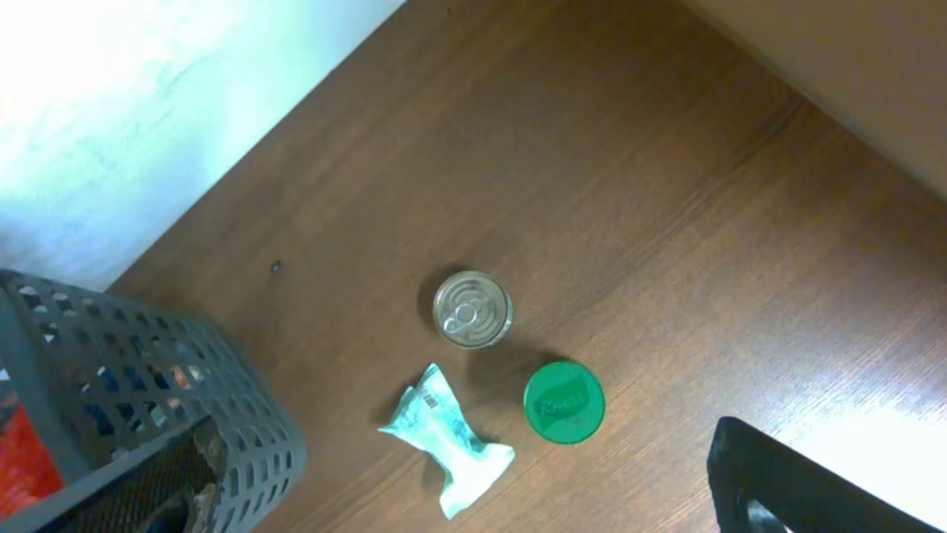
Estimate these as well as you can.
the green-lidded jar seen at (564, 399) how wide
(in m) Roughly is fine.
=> It's about 0.06 m across.
